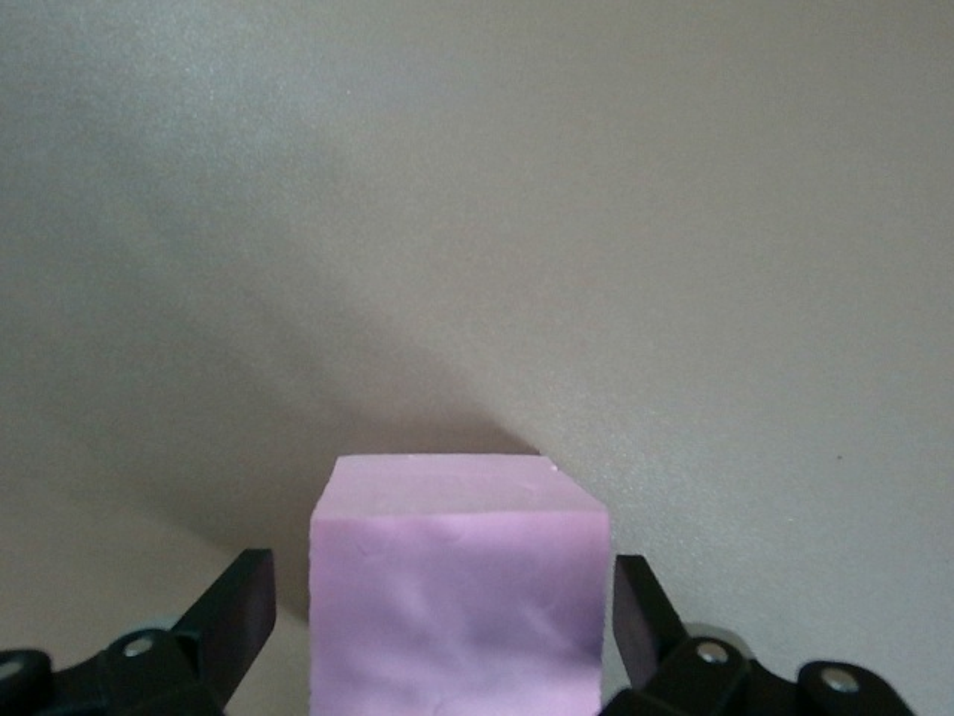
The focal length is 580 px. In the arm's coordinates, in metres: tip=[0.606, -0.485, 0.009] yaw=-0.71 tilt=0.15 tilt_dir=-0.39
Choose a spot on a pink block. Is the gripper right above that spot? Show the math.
Pink block: at (459, 589)
Spot straight below the gripper: (445, 583)
Error right in the picture ≈ -0.001 m
Error up in the picture ≈ 0.019 m
Picture right, in the arm's axes = (cos(yaw), sin(yaw)) = (cos(-0.71), sin(-0.71)) = (0.758, -0.652)
Picture up, in the arm's axes = (-sin(yaw), cos(yaw)) = (0.652, 0.758)
Move = error right × picture right + error up × picture up = -0.001 × (0.758, -0.652) + 0.019 × (0.652, 0.758) = (0.012, 0.015) m
Goal = tip + move = (0.606, -0.485) + (0.012, 0.015) = (0.618, -0.470) m
Distance to move = √(0.012² + 0.015²) = 0.019 m
Lined up (within 0.02 m)? 0.019 < 0.02, so yes
